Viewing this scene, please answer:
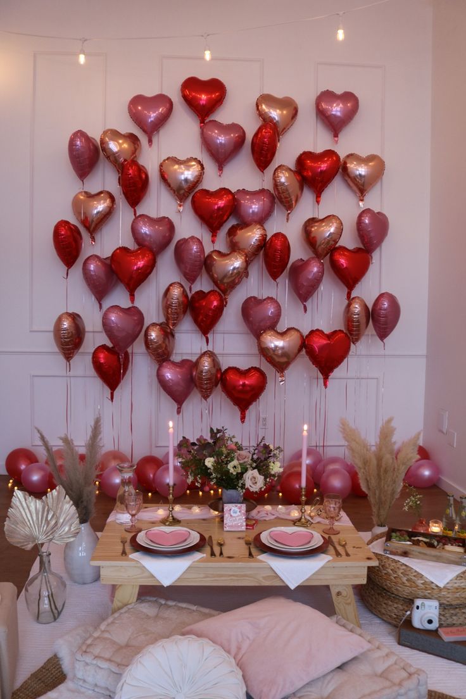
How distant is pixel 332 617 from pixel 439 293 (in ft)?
8.30

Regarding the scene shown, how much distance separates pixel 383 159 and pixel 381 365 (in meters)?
1.35

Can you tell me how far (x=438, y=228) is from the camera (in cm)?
402

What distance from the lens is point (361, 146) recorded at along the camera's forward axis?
4105 millimetres

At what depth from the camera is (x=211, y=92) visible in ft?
12.7

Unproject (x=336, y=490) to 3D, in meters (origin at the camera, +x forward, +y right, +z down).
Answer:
(3.58, 0.59, 0.80)

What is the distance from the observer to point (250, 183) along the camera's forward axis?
405cm

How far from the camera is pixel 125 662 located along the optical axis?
5.92ft

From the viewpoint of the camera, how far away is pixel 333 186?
4094 millimetres

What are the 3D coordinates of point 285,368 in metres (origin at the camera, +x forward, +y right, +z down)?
(3.77, 0.32, 0.12)

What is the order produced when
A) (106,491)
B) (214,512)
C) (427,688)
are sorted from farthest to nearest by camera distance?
(106,491) → (214,512) → (427,688)

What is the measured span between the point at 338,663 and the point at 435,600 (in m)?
0.52

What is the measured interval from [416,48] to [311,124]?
86cm

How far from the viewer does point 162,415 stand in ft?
13.5

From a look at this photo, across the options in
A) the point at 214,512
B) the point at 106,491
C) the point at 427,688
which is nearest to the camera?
the point at 427,688

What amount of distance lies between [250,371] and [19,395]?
5.05 feet

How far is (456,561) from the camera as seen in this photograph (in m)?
2.16

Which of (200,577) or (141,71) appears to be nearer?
(200,577)

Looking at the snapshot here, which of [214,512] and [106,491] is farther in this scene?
[106,491]

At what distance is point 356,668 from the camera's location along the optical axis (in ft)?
5.82

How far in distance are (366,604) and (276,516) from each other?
469 mm

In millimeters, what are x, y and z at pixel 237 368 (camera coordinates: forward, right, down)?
(3789, 29, 117)

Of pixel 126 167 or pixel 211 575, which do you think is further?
pixel 126 167
